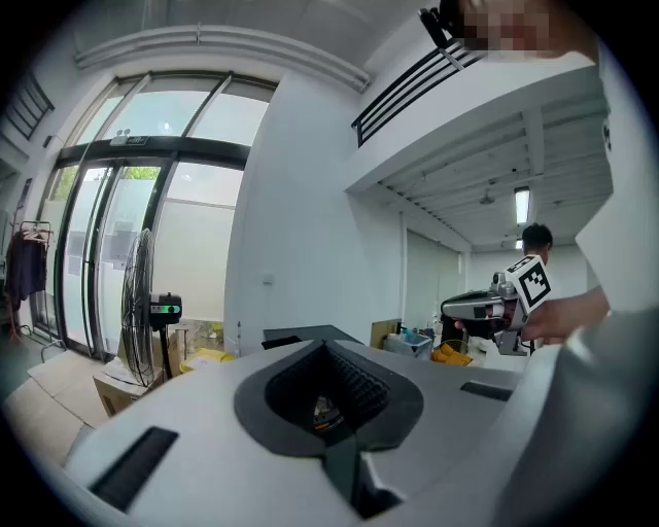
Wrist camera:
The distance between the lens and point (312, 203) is 1.50 m.
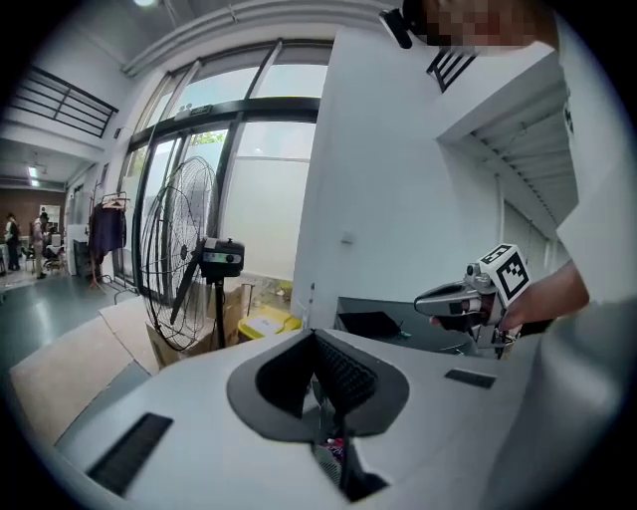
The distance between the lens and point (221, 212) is 1.31 m.
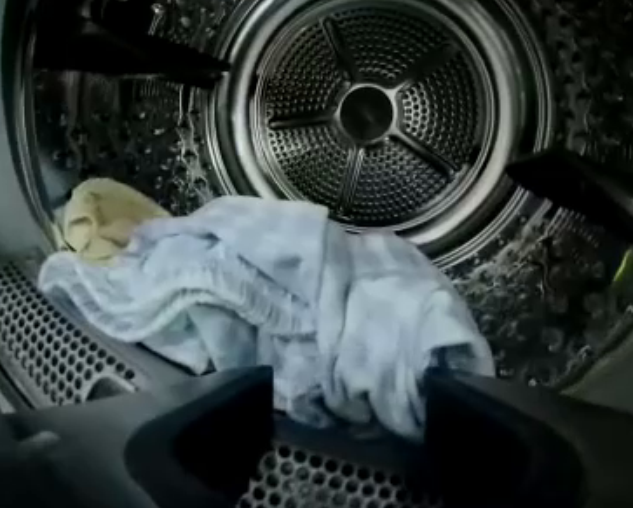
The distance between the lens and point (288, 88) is 0.40 m.
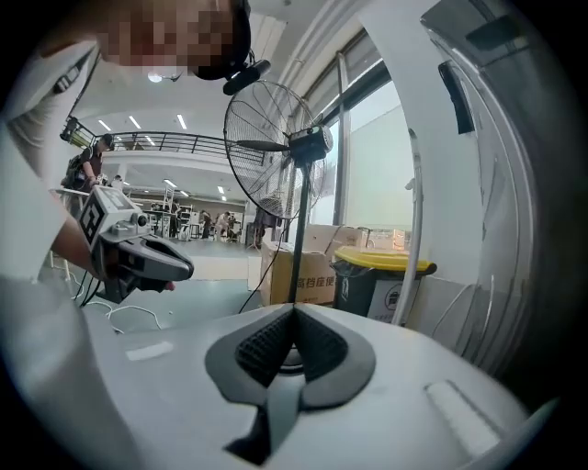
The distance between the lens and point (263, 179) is 0.57 m.
